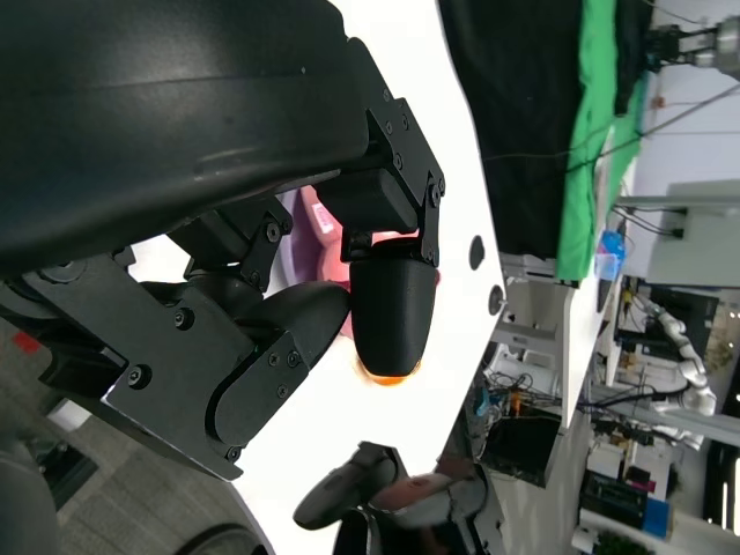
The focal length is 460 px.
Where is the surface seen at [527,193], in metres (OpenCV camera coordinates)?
(0.333, -0.185, 1.006)

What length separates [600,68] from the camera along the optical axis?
87.7 cm

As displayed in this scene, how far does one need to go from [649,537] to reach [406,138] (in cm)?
662.0

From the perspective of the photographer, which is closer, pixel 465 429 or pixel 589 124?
pixel 589 124

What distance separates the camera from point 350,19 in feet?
1.350

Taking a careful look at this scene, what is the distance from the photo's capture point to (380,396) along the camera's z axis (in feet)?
1.804

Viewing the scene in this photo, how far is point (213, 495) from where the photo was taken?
1254mm

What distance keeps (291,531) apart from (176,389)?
16.63 inches

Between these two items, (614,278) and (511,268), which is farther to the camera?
(614,278)

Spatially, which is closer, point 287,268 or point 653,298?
point 287,268

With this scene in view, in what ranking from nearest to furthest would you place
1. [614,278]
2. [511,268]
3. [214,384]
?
[214,384] → [511,268] → [614,278]

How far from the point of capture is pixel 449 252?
0.653m

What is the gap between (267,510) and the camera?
40.6 centimetres

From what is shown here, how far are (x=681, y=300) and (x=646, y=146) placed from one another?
1.137 meters

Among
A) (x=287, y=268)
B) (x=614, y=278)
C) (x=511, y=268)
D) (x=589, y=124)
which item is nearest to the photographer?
(x=287, y=268)

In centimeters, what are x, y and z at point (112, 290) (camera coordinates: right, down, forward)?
(-4.3, 0.2, 7.5)

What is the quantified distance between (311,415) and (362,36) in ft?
1.196

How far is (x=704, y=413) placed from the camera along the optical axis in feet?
7.213

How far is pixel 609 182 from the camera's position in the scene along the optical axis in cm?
119.9

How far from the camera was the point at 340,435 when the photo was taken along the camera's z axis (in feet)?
1.603

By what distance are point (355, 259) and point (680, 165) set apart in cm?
213.7

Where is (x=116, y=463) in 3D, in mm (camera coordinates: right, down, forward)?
(-589, 421, 1029)

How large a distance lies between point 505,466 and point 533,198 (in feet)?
7.480
